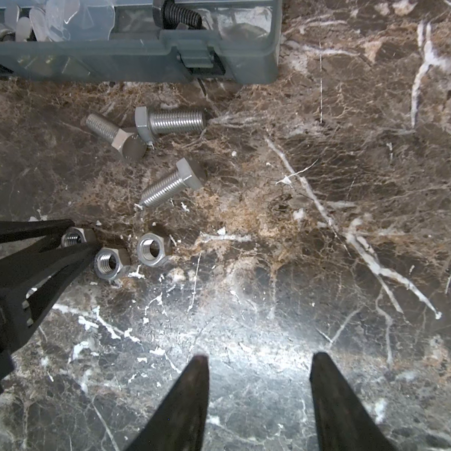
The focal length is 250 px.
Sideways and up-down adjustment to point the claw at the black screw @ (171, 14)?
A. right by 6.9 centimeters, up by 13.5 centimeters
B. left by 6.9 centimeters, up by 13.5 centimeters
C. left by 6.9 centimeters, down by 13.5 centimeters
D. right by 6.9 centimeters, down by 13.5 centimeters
B
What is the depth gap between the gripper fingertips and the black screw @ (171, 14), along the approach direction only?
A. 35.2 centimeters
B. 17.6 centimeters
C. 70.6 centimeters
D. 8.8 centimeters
B
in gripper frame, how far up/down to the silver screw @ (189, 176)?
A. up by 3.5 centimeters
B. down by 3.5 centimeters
A
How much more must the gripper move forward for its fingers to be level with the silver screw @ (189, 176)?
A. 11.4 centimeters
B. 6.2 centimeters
A
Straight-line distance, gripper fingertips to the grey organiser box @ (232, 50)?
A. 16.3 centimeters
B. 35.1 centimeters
A
